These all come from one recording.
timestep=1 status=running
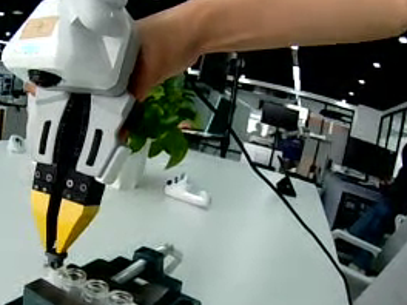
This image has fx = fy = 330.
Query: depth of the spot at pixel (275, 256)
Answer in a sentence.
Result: The depth is 59.8cm.
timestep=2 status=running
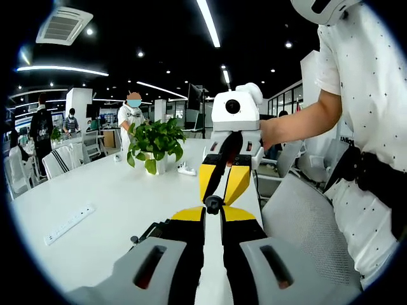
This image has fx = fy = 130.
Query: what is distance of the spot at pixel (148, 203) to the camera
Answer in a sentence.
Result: It's 46.6cm away.
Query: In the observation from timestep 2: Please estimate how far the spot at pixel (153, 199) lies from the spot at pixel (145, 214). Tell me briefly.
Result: Approximately 10.0cm.
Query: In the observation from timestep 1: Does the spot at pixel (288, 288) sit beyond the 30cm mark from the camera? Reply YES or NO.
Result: YES
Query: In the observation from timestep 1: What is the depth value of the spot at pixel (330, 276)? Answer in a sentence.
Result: It's about 56.7cm away.
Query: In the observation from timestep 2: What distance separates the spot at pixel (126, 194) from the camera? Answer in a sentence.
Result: It's roughly 49.5cm from the lens.
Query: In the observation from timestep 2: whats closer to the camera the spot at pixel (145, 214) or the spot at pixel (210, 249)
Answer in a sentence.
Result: The spot at pixel (210, 249) sits closer.
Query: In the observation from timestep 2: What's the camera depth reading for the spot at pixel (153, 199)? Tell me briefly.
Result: About 49.5cm from the camera.
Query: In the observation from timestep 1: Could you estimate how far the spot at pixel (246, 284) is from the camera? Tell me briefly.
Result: Maybe 44.7cm.
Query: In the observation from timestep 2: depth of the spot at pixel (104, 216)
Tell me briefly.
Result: 33.0cm from the camera.
